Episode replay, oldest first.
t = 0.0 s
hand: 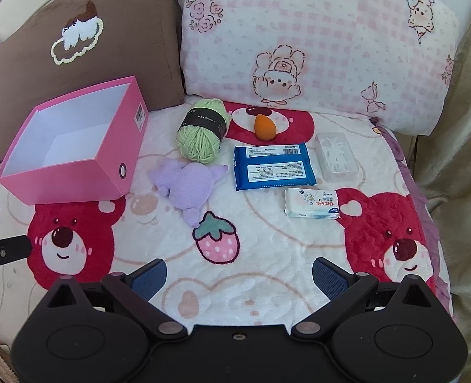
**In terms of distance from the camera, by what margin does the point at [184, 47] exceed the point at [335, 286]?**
About 0.292 metres.

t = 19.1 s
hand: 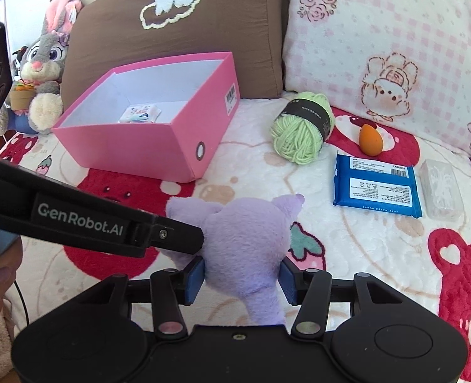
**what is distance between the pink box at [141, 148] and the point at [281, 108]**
About 0.257 metres.

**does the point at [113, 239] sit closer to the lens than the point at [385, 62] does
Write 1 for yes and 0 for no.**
1

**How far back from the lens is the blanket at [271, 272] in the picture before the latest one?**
About 0.289 metres.

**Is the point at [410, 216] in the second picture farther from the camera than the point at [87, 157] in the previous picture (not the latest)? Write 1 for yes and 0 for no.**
0

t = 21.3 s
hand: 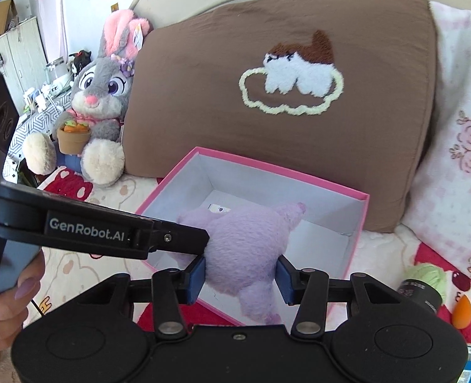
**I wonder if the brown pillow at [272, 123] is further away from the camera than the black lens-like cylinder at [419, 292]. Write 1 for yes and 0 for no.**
1

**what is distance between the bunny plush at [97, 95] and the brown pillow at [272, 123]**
About 0.443 metres.

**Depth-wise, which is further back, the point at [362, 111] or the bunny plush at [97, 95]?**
The bunny plush at [97, 95].

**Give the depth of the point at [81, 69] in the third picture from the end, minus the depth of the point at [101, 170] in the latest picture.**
-0.143 metres.

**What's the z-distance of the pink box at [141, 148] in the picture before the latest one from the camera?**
About 0.282 metres.

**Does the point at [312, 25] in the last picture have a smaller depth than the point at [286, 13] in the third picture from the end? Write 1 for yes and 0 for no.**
1

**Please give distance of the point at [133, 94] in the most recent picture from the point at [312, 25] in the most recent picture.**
About 0.419 metres.

